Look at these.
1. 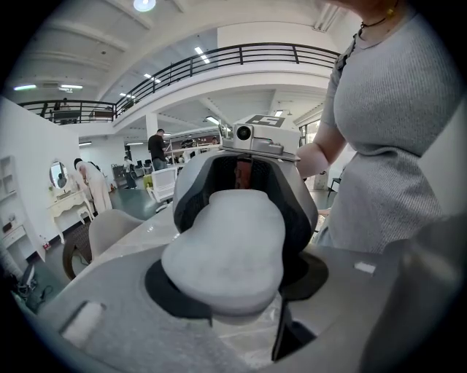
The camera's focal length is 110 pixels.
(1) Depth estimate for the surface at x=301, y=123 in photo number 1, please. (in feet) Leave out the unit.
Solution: 15.2
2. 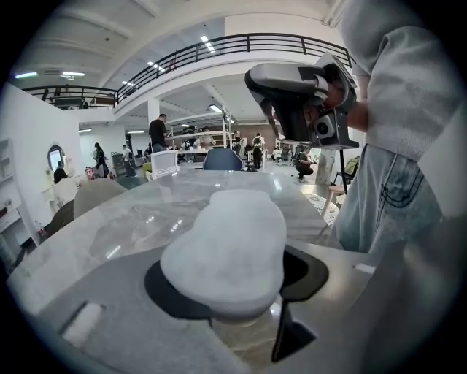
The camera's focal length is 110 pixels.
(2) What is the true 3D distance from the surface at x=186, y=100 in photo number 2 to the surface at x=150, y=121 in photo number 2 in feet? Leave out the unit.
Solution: 5.5
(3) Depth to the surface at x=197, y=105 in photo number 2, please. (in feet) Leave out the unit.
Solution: 12.7
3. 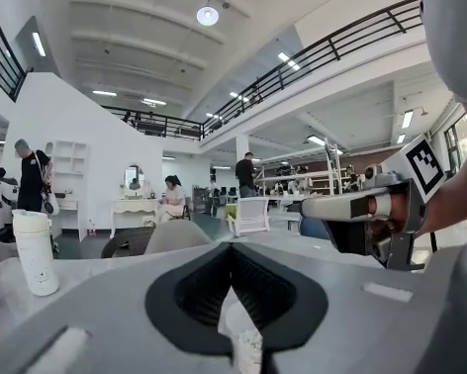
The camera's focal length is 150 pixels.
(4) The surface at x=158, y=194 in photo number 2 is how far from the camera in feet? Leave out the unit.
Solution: 1.1
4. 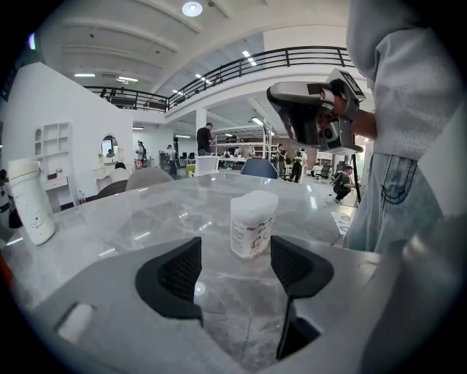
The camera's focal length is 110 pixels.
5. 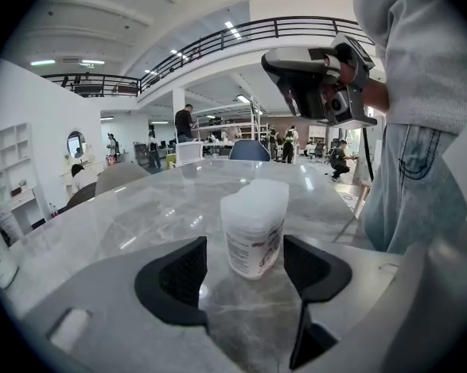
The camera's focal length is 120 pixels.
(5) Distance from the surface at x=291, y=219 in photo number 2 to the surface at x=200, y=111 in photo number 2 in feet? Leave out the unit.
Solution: 19.8
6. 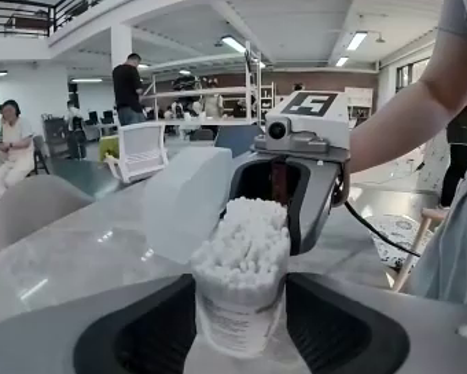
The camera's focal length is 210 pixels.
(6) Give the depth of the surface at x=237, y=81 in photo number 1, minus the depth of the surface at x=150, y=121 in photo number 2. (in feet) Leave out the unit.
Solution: -1.8
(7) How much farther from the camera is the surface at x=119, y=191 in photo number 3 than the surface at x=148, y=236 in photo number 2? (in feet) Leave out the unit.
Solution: 8.3
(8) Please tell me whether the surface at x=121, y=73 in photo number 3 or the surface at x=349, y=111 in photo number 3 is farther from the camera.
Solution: surface at x=121, y=73 in photo number 3
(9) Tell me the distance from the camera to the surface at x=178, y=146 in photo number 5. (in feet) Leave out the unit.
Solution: 5.4
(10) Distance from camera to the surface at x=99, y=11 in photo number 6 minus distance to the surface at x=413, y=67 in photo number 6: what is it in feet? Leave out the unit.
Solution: -4.2
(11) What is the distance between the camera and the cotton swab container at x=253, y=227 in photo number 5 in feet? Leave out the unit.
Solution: 0.3
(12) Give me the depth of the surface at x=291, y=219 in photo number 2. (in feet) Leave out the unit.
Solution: 0.7
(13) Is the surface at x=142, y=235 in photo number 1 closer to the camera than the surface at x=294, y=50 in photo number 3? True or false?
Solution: True
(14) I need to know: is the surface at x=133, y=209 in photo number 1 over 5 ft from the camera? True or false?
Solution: True
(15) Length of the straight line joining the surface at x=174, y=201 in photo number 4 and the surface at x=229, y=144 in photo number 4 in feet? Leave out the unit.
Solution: 9.2
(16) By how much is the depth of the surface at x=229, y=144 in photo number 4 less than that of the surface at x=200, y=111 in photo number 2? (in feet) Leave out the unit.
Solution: 6.0
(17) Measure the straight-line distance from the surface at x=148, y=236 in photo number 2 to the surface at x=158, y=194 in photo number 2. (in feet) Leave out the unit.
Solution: 0.7
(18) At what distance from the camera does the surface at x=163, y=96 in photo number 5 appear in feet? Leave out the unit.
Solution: 9.8
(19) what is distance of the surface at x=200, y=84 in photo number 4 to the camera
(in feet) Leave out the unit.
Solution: 10.4
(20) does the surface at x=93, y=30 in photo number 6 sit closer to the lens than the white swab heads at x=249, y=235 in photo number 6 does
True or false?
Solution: False
